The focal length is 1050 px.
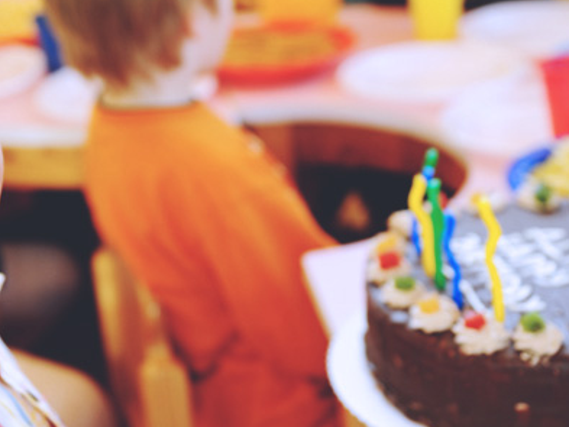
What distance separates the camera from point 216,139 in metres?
1.64

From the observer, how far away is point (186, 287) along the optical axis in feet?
5.47

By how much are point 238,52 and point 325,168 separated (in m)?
0.37

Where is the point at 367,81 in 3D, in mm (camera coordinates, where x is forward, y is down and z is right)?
(2061, -254, 157)

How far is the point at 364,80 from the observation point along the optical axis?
2070 mm

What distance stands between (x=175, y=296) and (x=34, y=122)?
56 cm

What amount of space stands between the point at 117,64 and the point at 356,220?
944mm

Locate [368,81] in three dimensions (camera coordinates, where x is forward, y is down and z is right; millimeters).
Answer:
(2061, -254, 160)

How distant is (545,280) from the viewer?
1.14 m

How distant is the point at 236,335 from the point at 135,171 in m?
0.31

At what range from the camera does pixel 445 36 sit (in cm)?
223

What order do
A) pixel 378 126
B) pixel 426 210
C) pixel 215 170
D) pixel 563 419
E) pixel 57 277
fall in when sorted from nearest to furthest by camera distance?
pixel 563 419 → pixel 426 210 → pixel 215 170 → pixel 378 126 → pixel 57 277

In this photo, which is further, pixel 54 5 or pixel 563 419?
pixel 54 5

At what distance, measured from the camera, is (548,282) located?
44.5 inches

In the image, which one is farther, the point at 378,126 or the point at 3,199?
the point at 3,199

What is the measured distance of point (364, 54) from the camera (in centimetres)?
221

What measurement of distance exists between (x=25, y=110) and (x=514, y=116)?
0.94 m

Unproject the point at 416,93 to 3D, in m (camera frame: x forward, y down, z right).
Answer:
(1.96, -0.22, 0.24)

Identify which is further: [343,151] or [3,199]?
[3,199]

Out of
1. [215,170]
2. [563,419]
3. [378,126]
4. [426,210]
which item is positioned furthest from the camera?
[378,126]

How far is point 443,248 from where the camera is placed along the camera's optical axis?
1.16 m

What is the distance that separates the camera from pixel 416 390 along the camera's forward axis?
3.47 feet

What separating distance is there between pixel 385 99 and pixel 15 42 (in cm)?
99
